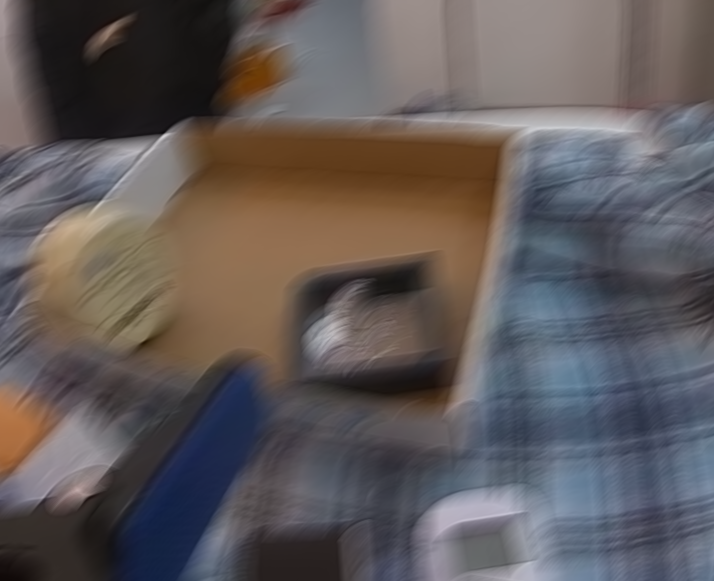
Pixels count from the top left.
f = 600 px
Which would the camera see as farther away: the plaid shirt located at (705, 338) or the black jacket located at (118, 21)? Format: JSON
{"answer": "black jacket"}
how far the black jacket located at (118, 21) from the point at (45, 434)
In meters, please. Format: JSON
{"answer_m": 1.360}
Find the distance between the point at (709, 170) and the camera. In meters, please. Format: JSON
{"answer_m": 0.291}
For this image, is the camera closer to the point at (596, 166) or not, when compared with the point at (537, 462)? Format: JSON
{"answer": false}
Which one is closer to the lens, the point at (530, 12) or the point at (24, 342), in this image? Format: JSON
{"answer": "point at (24, 342)"}
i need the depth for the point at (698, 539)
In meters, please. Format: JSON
{"answer_m": 0.181}
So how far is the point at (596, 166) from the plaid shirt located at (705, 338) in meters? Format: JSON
{"answer_m": 0.133}
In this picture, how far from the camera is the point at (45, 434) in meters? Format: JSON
{"answer_m": 0.266}
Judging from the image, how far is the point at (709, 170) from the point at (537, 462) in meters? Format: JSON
{"answer_m": 0.201}
